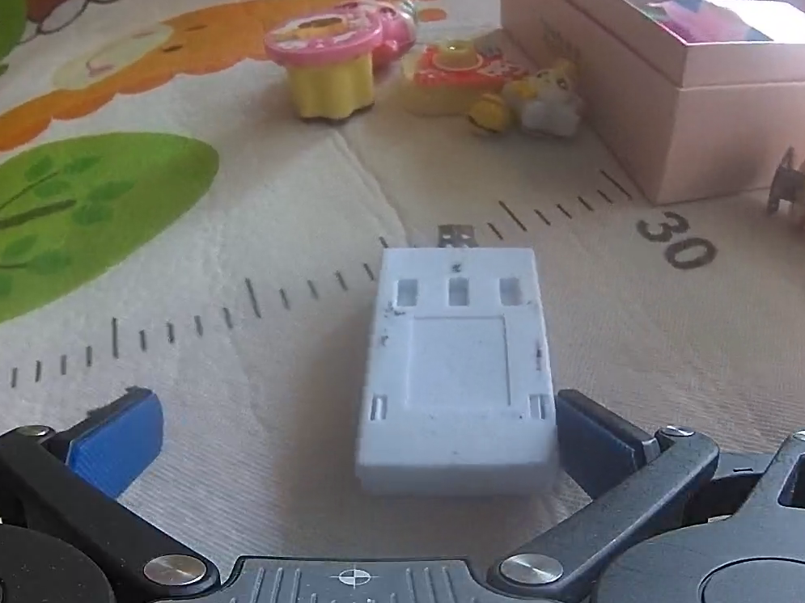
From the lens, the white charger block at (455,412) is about 13 centimeters away.
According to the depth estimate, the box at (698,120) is 19 centimeters from the camera.
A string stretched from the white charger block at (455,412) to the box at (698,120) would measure 15 centimeters.
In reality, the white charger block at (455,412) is 4 centimeters wide.
